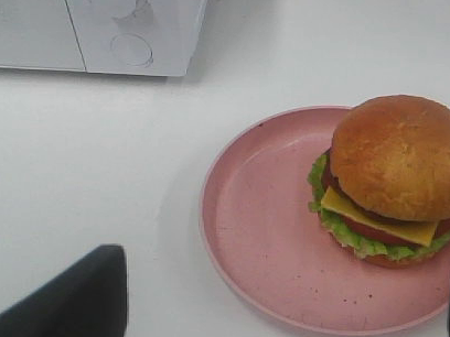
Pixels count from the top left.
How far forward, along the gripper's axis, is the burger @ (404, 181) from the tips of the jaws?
About 20.5 centimetres.
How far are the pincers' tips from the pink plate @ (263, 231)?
About 28.3 centimetres.
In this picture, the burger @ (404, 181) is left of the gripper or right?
Right.
